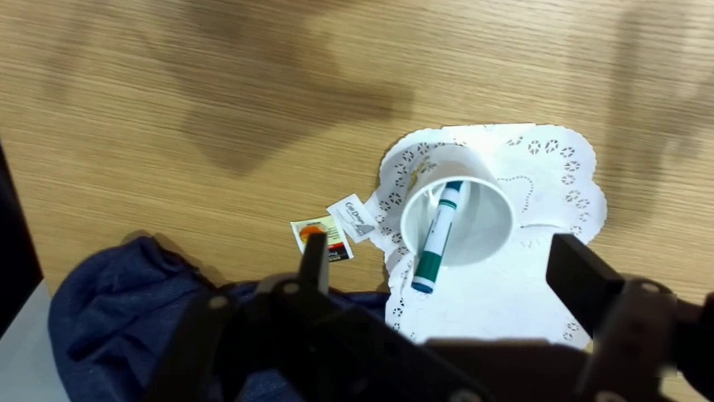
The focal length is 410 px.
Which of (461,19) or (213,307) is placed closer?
(213,307)

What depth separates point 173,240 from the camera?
0.497 m

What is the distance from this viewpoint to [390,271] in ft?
1.592

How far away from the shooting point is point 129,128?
0.424 m

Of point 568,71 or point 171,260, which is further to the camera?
point 171,260

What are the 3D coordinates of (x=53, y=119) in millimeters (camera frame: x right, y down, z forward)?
(-321, -87, 428)

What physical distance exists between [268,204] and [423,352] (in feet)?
1.290

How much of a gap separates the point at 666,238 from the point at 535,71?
0.246 m

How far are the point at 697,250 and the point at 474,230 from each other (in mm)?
262

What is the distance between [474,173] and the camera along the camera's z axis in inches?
13.07

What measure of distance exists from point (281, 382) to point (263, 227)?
20.2 cm

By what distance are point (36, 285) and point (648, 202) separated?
108.6 cm

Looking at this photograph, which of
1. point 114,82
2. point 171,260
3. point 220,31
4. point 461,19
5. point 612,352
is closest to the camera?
point 612,352

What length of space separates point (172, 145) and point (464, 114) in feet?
0.983

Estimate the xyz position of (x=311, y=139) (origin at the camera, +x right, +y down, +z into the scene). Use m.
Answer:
(-0.050, -0.063, 0.412)

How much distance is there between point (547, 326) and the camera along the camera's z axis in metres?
0.514

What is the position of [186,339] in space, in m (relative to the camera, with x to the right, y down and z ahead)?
(-0.040, 0.031, 0.094)

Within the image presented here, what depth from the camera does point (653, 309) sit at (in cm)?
10.4

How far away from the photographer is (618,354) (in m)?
0.082

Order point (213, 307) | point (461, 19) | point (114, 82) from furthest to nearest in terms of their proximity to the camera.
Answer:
point (114, 82) > point (461, 19) > point (213, 307)

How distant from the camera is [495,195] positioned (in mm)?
359

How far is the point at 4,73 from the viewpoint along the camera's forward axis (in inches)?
16.00

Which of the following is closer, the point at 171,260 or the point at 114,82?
the point at 114,82
